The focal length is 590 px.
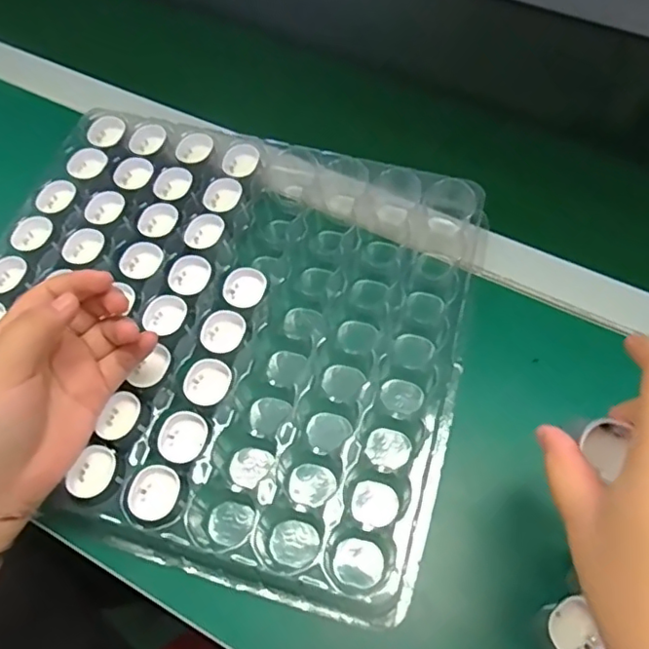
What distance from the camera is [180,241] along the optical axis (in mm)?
418

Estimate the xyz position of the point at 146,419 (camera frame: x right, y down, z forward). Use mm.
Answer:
(-109, 58, 359)

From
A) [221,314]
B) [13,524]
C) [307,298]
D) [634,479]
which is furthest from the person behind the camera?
[307,298]

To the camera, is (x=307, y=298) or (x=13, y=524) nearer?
(x=13, y=524)

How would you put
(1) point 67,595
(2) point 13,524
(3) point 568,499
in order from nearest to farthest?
(3) point 568,499
(2) point 13,524
(1) point 67,595

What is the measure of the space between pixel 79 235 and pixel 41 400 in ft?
0.533

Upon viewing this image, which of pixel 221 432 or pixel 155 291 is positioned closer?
pixel 221 432

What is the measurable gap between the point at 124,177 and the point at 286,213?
128mm

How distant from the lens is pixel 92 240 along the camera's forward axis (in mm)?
430

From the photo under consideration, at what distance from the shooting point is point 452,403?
1.309 feet

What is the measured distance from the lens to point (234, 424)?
0.358 meters

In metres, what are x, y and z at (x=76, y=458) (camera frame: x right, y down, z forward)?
(-0.143, 0.077, 0.338)

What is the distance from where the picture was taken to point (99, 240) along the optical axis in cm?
42.7

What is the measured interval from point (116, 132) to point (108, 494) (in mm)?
296

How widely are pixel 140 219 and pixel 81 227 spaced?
0.042m

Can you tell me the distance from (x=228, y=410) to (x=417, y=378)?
0.430 ft

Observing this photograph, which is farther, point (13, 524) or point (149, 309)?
point (149, 309)

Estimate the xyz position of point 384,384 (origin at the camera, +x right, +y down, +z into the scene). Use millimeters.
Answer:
(41, 41, 399)

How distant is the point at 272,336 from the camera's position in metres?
0.409

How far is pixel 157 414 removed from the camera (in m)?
0.363

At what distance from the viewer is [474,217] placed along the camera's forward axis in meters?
0.442

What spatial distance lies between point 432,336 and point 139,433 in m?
0.205

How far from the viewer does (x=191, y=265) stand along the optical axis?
1.368 feet
